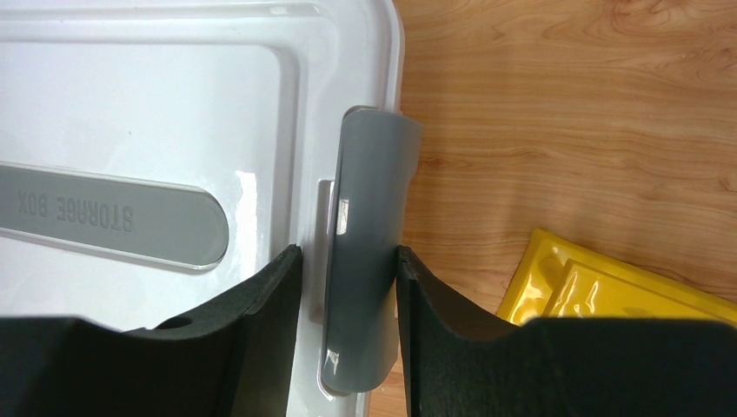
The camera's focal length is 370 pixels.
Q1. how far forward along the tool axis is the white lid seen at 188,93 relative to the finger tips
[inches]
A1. That'd be 1.9in.

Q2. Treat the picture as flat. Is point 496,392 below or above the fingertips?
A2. In the picture, point 496,392 is below the fingertips.

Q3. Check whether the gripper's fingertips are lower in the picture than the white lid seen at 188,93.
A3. Yes.

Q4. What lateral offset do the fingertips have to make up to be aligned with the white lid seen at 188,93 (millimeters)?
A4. 65mm to the left.

